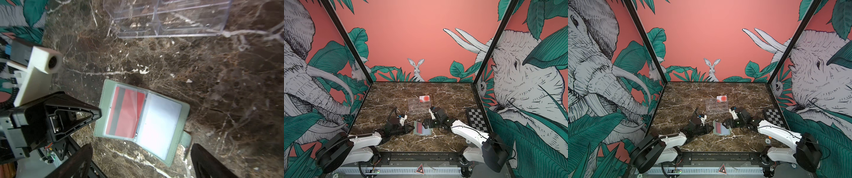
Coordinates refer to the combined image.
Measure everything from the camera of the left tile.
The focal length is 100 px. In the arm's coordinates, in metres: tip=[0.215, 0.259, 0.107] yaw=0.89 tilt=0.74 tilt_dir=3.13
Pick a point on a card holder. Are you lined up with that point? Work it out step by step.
Card holder: pixel (163, 123)
Where the gripper would land if lowered vertically: (165, 128)
Offset right in the picture ≈ -0.003 m
Offset up in the picture ≈ 0.007 m
Picture right, in the arm's axes = (cos(yaw), sin(yaw)) = (cos(0.89), sin(0.89)) = (0.629, 0.777)
Picture up, in the arm's axes = (-sin(yaw), cos(yaw)) = (-0.777, 0.629)
Move = offset right × picture right + offset up × picture up = -0.003 × (0.629, 0.777) + 0.007 × (-0.777, 0.629) = (-0.007, 0.002) m
New position = tip + move = (0.215, 0.259) + (-0.007, 0.002) = (0.208, 0.261) m
Distance to move = √((-0.007)² + 0.002²) = 0.007 m
Lined up (within 0.02 m)? 0.007 < 0.02, so yes
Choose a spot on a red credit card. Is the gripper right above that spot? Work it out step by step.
Red credit card: pixel (124, 112)
Where the gripper would land if lowered vertically: (165, 128)
Offset right in the picture ≈ -0.069 m
Offset up in the picture ≈ 0.023 m
Picture right, in the arm's axes = (cos(yaw), sin(yaw)) = (cos(0.89), sin(0.89)) = (0.629, 0.777)
Picture up, in the arm's axes = (-sin(yaw), cos(yaw)) = (-0.777, 0.629)
Move = offset right × picture right + offset up × picture up = -0.069 × (0.629, 0.777) + 0.023 × (-0.777, 0.629) = (-0.061, -0.039) m
New position = tip + move = (0.215, 0.259) + (-0.061, -0.039) = (0.154, 0.220) m
Distance to move = √((-0.061)² + (-0.039)²) = 0.072 m
Lined up (within 0.02 m)? 0.072 ≥ 0.02, so no
